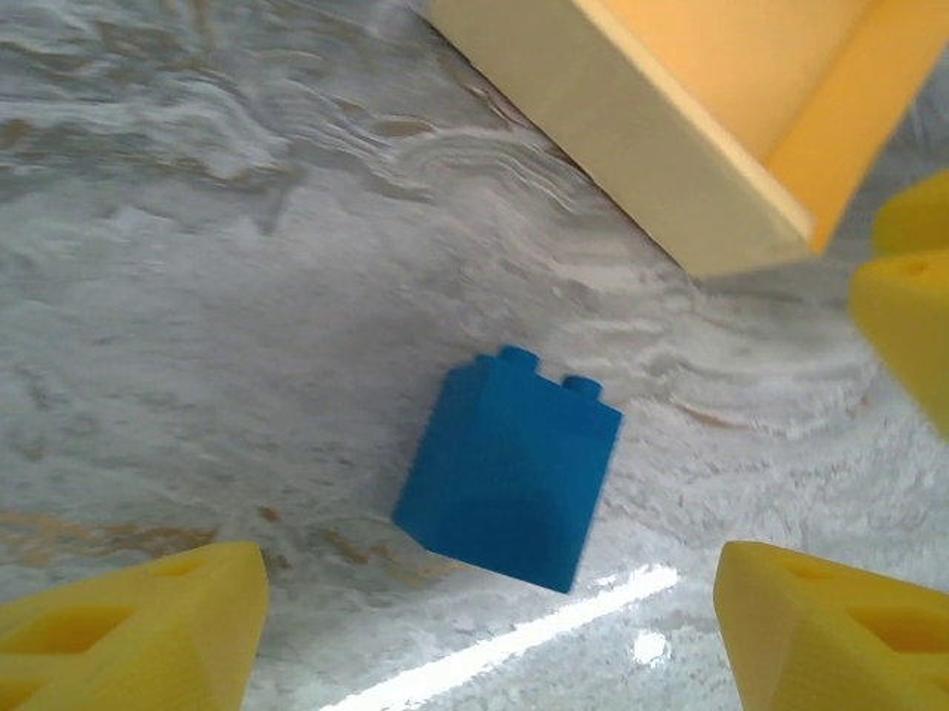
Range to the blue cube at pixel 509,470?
4.4 in
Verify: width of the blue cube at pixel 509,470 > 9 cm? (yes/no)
no
